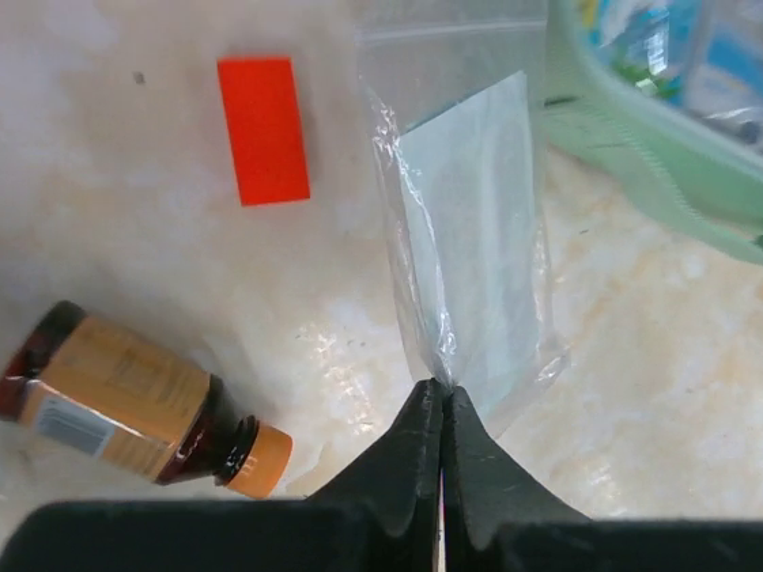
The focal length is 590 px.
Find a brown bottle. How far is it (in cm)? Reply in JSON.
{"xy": [99, 390], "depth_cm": 19.2}
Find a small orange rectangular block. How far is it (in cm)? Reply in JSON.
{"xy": [259, 94], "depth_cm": 20.4}
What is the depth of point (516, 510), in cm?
7.4
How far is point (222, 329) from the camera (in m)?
0.243
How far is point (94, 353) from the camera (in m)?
0.194
